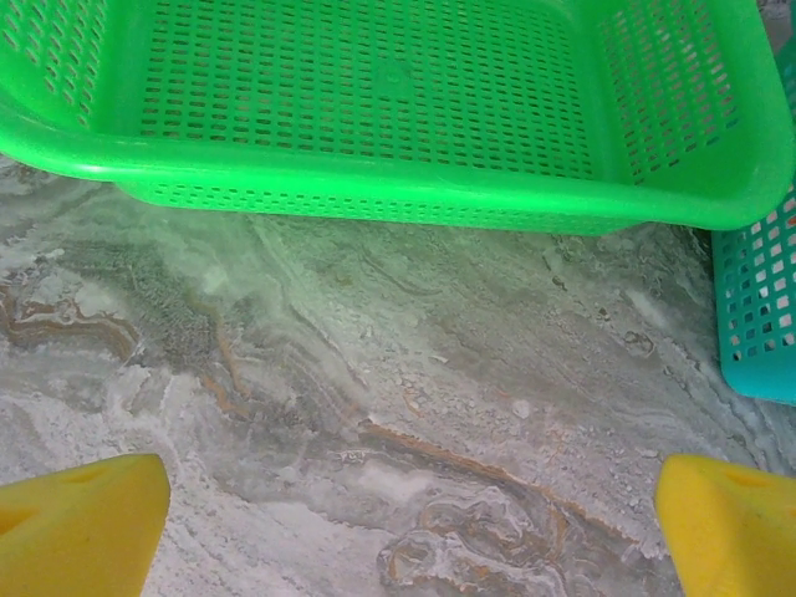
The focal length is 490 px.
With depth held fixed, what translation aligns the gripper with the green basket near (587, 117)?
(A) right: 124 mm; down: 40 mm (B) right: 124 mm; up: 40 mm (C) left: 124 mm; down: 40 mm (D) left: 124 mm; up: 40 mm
(B)
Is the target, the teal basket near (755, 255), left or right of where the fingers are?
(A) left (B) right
(B)
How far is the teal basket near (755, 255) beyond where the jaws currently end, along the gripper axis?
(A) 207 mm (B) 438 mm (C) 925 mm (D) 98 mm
(A)
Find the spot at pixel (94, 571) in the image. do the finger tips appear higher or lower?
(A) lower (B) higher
(B)
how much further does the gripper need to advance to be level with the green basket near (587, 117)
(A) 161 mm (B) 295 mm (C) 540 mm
(B)
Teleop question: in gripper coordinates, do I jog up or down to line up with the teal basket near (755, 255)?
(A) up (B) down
(B)
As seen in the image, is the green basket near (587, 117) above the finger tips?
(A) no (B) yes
(B)
